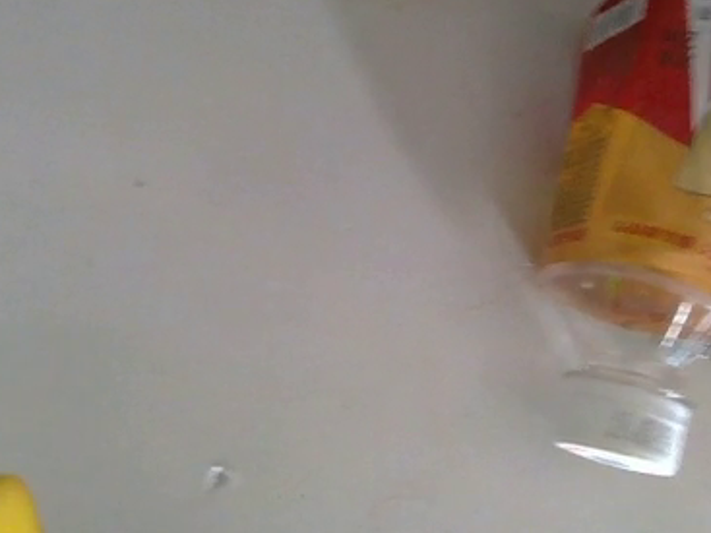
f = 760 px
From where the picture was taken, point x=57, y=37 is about 182 mm away.
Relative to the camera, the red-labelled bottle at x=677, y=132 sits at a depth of 178 mm.
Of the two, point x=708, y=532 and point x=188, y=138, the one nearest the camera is point x=188, y=138.
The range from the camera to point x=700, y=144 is 175 mm.
